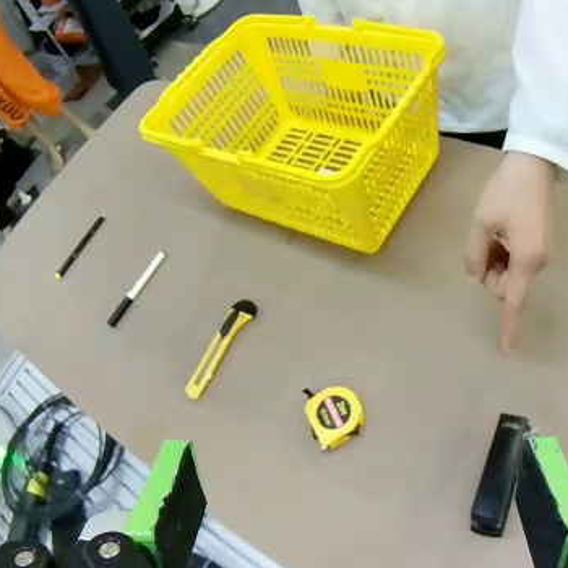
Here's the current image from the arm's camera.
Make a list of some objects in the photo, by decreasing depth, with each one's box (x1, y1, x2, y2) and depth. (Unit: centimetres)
1. yellow plastic basket: [141, 15, 445, 253], 89.4 cm
2. yellow utility knife: [185, 300, 258, 399], 74.5 cm
3. yellow tape measure: [303, 386, 365, 450], 62.3 cm

